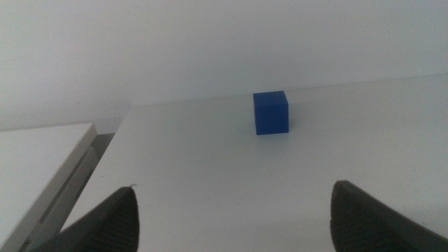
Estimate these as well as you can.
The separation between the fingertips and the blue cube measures 38 centimeters.
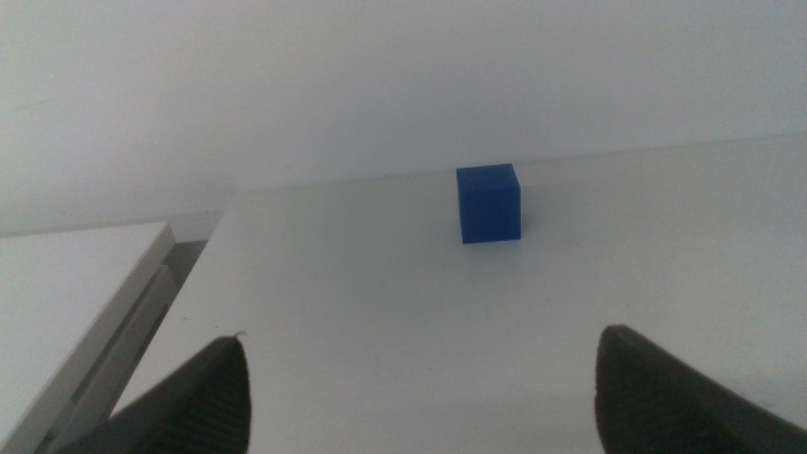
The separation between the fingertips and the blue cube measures 37 centimeters.
